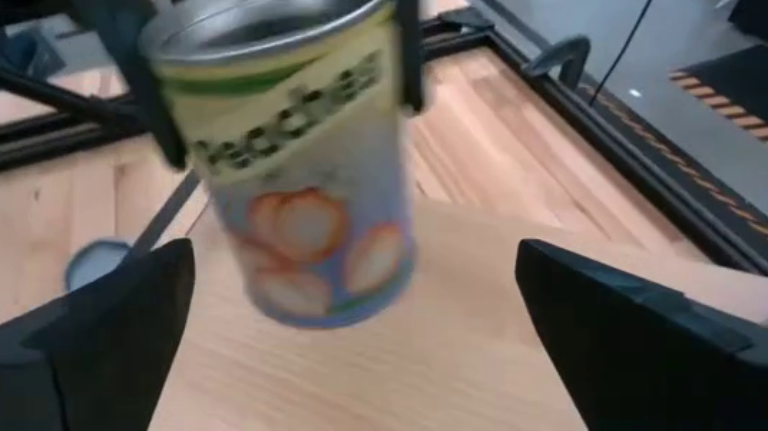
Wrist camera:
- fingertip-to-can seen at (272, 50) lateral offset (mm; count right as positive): -21
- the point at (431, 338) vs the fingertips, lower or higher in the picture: lower
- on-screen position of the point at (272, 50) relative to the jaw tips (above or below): above
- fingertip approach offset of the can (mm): 10
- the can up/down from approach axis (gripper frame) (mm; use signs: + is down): -45
